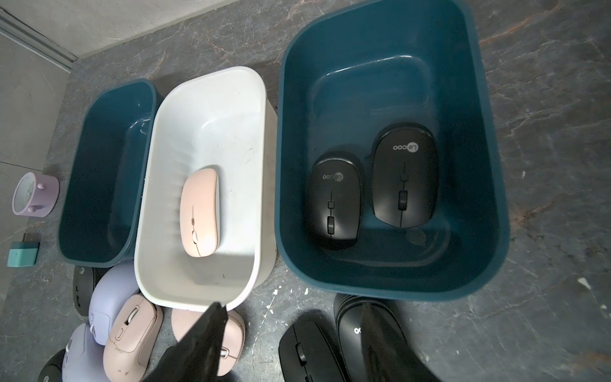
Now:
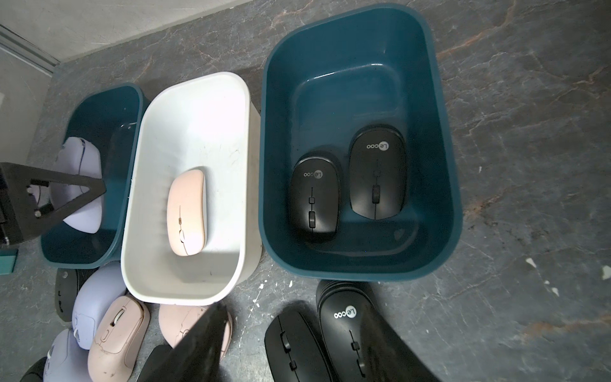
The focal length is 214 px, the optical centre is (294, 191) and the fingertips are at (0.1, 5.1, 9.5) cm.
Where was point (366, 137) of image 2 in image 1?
[392, 137]
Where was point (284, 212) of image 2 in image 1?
[300, 216]
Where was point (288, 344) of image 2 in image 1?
[304, 356]
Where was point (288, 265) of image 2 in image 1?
[304, 274]
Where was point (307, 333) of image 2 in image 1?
[324, 346]
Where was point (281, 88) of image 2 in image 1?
[299, 83]
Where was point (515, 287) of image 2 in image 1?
[563, 310]
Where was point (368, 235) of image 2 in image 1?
[391, 244]
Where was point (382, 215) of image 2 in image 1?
[408, 224]
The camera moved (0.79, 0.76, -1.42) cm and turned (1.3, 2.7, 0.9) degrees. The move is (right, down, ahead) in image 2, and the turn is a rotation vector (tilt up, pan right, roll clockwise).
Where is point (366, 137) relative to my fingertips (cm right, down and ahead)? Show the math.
Match in image 1: (392, 137)
Lens distortion: small
With the camera's turn undone = (392, 137) rotated by (-1.3, -2.7, -0.9) degrees = (379, 142)
Parallax in x = 379 - 366 = 13 px
Pixels from centre = 379 - 294 = 85 px
Depth = (focal length * move right - pixels from centre * move ahead) / parallax = (214 * 0.79 - 85 * (-1.42)) / 13 = (169.06 - (-120.7)) / 13 = 289.76 / 13 = 22.3 cm
Right of the camera ~ 7.5 cm
Down from the camera ~ -5.2 cm
Offset = (right, down, depth) - fingertips = (7.5, -5.2, 22.3) - (0.1, 5.1, 9.5) = (7.4, -10.3, 12.8) cm
If I closed now, would that point be between the fingertips? no
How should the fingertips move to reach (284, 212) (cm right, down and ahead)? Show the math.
Match in image 1: (300, 216)
Lens distortion: small
With the camera's turn undone = (300, 216) rotated by (-1.3, -2.7, -0.9) degrees = (290, 221)
Parallax in y = 221 - 212 = 9 px, too small to triangulate
Depth by eye ~ 24.6 cm
Right of the camera = (x - centre x) * depth / focal length = (284 - 294) * 24.6 / 214 = -1.1 cm
Down from the camera = (y - centre y) * depth / focal length = (212 - 191) * 24.6 / 214 = 2.4 cm
Offset = (right, down, depth) - fingertips = (-1.1, 2.4, 24.6) - (0.1, 5.1, 9.5) = (-1.2, -2.7, 15.1) cm
If I closed now, would that point be between the fingertips? no
